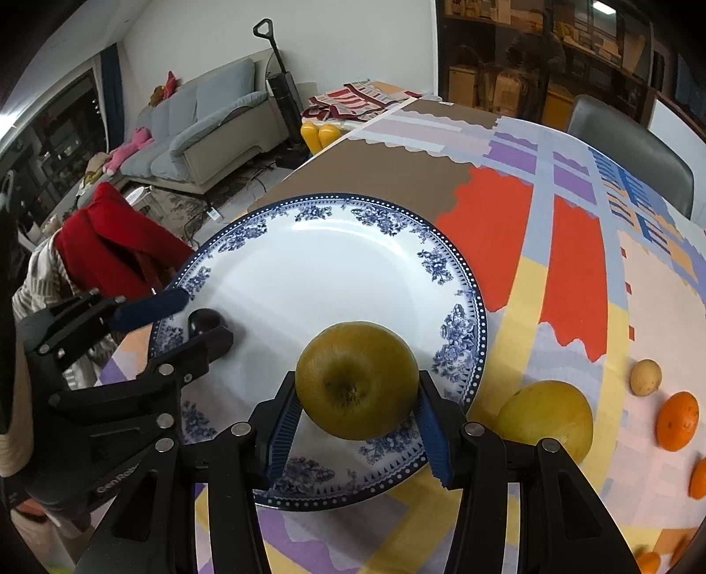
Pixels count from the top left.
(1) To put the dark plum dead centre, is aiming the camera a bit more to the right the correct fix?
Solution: no
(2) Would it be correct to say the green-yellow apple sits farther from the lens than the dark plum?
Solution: no
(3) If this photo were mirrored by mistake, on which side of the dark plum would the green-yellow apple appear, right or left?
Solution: left
